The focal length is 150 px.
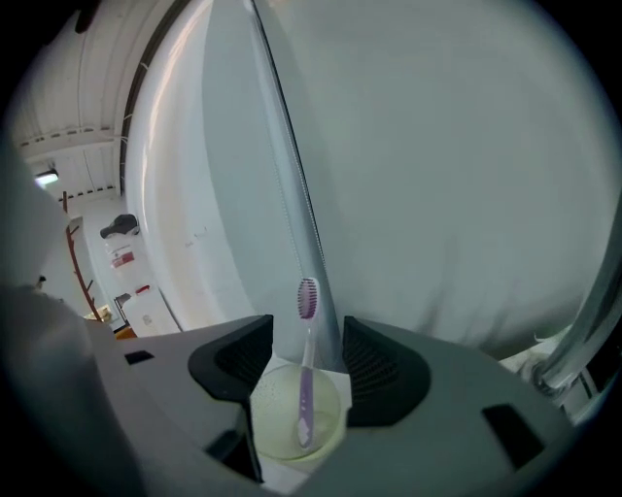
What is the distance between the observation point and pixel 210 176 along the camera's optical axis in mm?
133

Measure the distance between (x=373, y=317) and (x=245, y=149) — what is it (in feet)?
1.214

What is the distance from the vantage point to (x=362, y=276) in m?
0.260

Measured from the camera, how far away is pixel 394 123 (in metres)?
0.169

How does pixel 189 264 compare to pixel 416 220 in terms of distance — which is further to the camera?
pixel 189 264

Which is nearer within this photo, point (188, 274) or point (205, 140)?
point (205, 140)

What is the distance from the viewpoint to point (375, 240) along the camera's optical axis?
23.4 centimetres

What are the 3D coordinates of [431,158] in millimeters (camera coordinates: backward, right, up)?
(-163, 180, 130)

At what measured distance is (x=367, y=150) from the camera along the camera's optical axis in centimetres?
19.9

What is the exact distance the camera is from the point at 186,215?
186 mm

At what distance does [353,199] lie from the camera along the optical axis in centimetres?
23.1

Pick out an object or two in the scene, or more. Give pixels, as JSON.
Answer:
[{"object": "lilac toothbrush", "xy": [306, 335]}, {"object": "pale translucent cup", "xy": [293, 413]}]

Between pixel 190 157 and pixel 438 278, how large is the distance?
1.385ft

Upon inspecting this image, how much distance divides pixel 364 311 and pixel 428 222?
201mm

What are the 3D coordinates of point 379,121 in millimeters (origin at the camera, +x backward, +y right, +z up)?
(-177, 106, 194)

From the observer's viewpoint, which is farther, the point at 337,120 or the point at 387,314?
the point at 387,314

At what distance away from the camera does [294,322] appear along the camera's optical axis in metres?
0.212

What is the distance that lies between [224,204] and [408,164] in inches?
10.09
